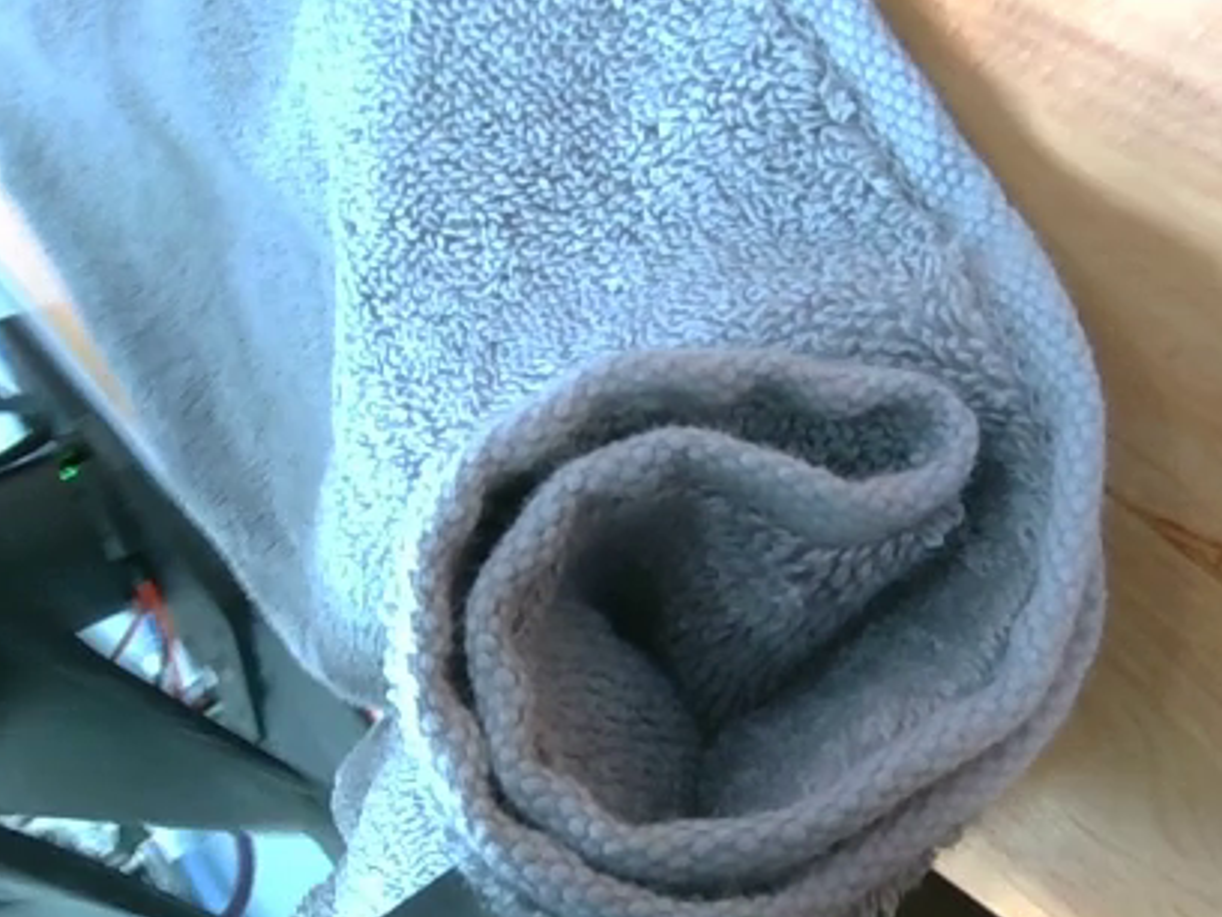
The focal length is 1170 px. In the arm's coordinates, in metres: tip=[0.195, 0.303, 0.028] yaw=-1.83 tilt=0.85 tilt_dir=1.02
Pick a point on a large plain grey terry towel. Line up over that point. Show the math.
Large plain grey terry towel: at (561, 301)
Spot straight below the gripper: (792, 707)
Error right in the image ≈ -0.019 m
Error up in the image ≈ 0.058 m
Image right, in the arm's axes = (cos(yaw), sin(yaw)) = (cos(-1.83), sin(-1.83)) = (-0.256, -0.967)
Image up, in the arm's axes = (-sin(yaw), cos(yaw)) = (0.967, -0.256)
Move = error right × image right + error up × image up = -0.019 × (-0.256, -0.967) + 0.058 × (0.967, -0.256) = (0.061, 0.004) m
Target = tip + move = (0.195, 0.303) + (0.061, 0.004) = (0.256, 0.307) m
Length of the move = √(0.061² + 0.004²) = 0.061 m
Lined up already (within 0.02 m)? 0.061 ≥ 0.02, so no
